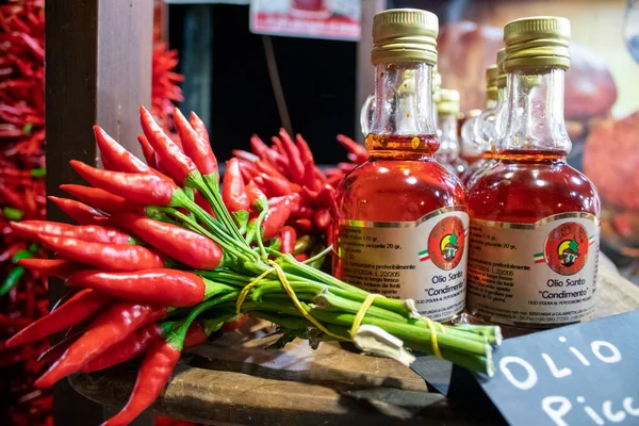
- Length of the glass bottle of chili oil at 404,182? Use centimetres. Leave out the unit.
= 15.0
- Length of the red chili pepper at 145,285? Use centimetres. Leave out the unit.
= 6.0
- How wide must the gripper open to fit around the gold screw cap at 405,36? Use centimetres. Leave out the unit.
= 3.1
